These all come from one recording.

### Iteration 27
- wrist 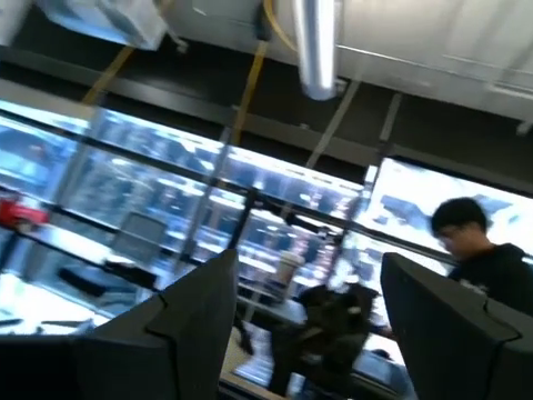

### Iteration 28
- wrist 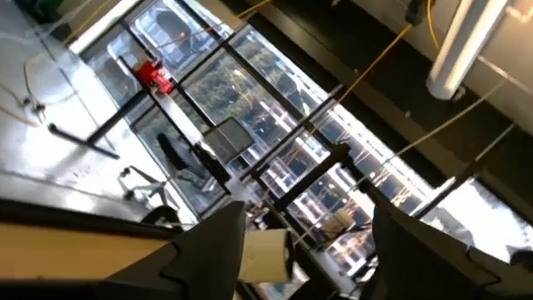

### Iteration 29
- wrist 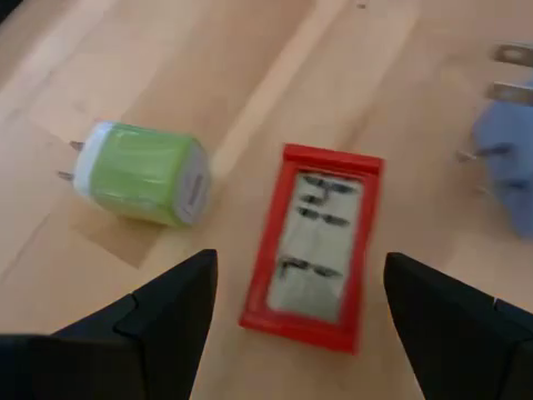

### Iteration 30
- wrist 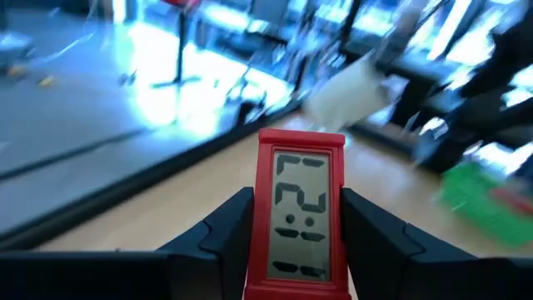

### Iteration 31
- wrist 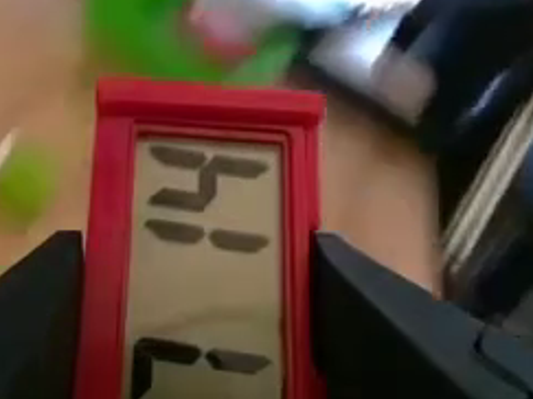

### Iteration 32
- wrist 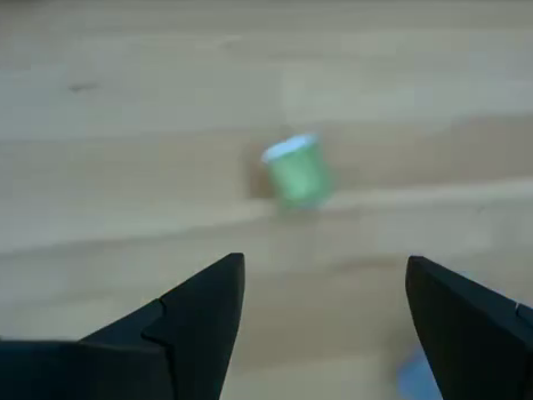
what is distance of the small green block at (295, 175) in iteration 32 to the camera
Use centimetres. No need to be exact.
Somewhere near 20 cm.
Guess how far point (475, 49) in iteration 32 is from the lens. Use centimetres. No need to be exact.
Looks like 26 cm.
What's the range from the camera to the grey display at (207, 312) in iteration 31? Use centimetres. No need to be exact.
The camera is 10 cm from the grey display at (207, 312) in iteration 31.
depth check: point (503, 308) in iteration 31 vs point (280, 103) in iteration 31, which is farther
I'd go with point (503, 308) in iteration 31.
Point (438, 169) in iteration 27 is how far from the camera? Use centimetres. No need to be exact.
The camera is 333 cm from point (438, 169) in iteration 27.
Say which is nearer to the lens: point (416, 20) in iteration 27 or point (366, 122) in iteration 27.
Point (416, 20) in iteration 27 is nearer.
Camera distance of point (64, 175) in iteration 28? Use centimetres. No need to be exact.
232 cm or so.
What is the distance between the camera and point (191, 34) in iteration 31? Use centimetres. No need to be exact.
The depth is 54 cm.
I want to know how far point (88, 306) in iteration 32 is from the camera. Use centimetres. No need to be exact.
20 cm from the camera.
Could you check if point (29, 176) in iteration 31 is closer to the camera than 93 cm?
Yep
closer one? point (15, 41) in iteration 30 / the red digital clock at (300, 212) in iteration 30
The red digital clock at (300, 212) in iteration 30 is nearer.
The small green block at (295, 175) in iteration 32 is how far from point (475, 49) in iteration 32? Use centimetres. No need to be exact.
Somewhere around 18 cm.
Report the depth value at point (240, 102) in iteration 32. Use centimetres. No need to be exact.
Depth: 24 cm.
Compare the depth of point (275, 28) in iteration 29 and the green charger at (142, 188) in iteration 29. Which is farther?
My answer is point (275, 28) in iteration 29.
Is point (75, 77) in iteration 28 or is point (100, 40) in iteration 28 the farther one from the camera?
It would be point (100, 40) in iteration 28.
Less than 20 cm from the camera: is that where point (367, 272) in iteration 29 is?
Yep
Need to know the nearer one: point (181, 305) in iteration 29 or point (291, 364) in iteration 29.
Point (181, 305) in iteration 29 is closest.
